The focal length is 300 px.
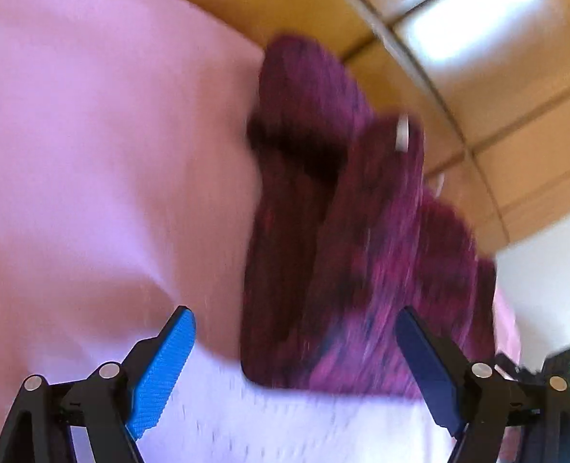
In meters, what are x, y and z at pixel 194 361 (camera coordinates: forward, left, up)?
(0.117, 0.040, -0.056)

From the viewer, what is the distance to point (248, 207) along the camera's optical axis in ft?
0.615

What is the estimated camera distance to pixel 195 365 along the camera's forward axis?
11.6 centimetres

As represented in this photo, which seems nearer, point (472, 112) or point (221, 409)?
point (221, 409)

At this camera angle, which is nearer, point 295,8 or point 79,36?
point 79,36

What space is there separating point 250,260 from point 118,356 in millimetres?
89

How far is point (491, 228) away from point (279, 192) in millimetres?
999

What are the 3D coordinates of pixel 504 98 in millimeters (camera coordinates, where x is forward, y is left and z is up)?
(444, -452, 280)

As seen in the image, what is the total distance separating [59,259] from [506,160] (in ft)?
2.790

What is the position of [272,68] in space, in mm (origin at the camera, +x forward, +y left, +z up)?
(230, 12, 142)

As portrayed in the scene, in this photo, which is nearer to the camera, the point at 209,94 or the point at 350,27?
the point at 209,94

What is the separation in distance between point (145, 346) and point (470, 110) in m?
0.652

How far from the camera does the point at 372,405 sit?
0.181 metres

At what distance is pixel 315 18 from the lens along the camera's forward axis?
36.4 cm

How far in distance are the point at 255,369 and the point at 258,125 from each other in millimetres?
167

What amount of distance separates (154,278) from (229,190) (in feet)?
0.269

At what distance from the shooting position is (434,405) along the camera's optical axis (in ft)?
0.232

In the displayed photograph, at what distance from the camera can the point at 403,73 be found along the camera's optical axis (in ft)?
1.443

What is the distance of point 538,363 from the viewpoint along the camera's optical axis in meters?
0.758

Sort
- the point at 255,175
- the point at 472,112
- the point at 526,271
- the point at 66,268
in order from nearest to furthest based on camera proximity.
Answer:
the point at 66,268 → the point at 255,175 → the point at 472,112 → the point at 526,271

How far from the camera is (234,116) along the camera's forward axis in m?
0.230

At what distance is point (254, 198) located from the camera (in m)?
0.196

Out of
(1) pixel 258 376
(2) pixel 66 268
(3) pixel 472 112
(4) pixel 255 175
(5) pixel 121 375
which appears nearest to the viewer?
(5) pixel 121 375
